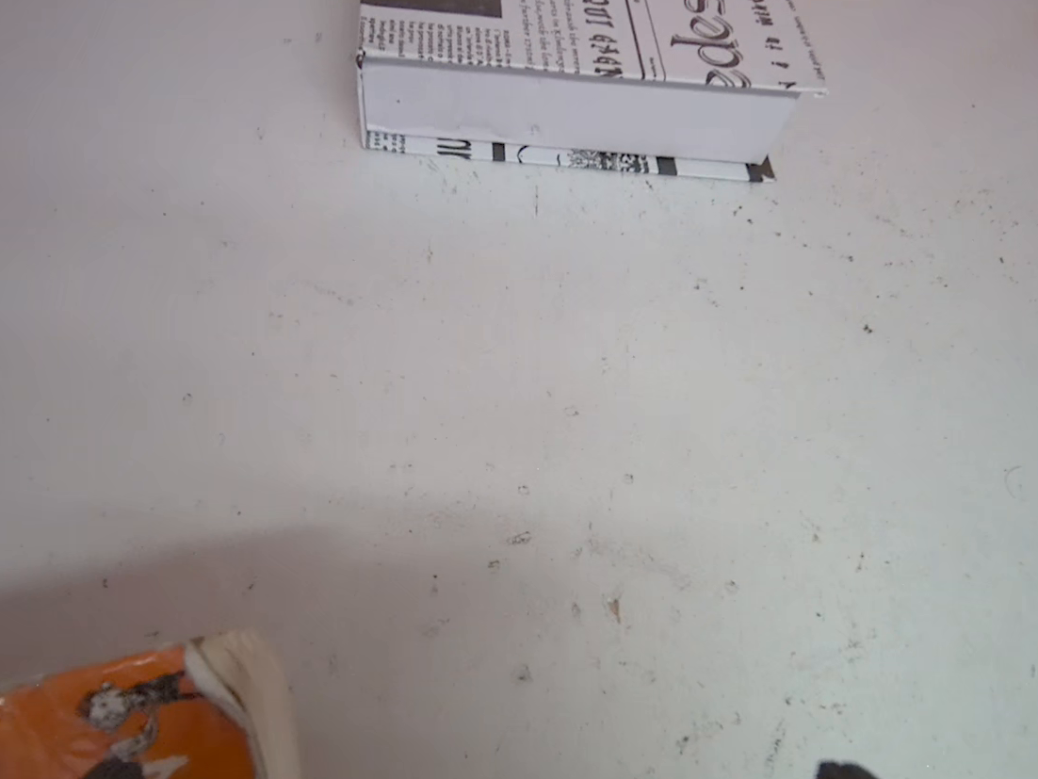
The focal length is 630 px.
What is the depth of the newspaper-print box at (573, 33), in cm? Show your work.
Actual size ~ 17.9 cm
Opposite edges: (359, 33), (807, 33)
Apparent size = 807 - 359 = 448 px
Distance from the camera = focal length * actual size / apparent size = 630 * 17.9 / 448 = 25.2 cm
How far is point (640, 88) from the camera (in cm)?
23.7
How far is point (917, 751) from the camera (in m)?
0.19
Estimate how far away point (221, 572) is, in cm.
18.0
